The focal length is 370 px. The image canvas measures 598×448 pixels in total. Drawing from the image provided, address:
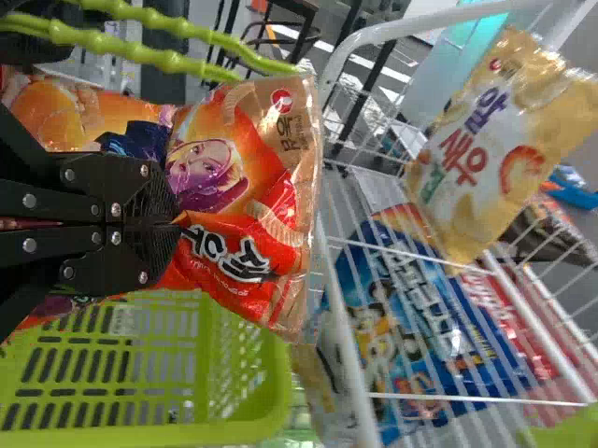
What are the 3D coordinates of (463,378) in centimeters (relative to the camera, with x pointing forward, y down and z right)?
(38.5, 16.6, 16.9)

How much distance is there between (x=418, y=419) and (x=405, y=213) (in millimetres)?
257

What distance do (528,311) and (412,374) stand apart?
5.83 inches

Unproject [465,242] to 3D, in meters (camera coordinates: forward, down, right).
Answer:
(0.423, 0.024, 0.187)

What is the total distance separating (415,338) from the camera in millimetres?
427

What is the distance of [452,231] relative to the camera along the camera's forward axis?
1.419 ft

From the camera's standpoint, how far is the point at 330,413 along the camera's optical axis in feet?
1.568

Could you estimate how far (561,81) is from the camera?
0.337 m

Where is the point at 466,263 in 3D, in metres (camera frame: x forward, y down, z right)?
(0.441, 0.050, 0.196)

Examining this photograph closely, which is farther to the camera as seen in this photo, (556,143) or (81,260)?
(556,143)

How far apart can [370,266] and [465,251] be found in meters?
0.121

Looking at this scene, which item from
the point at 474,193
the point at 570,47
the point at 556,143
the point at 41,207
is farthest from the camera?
the point at 570,47

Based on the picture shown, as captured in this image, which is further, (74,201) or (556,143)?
(556,143)

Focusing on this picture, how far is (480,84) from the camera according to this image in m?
0.418

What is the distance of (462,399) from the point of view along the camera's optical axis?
28.9 cm

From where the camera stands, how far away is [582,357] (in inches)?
14.43

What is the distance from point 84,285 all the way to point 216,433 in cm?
17.9

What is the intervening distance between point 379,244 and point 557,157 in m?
0.225

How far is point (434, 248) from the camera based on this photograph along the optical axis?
468mm

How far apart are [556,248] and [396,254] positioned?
0.833 m

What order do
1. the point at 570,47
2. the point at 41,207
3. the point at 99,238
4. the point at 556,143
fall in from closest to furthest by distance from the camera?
the point at 41,207, the point at 99,238, the point at 556,143, the point at 570,47

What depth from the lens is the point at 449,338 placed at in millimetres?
407

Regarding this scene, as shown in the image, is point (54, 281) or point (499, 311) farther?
point (499, 311)
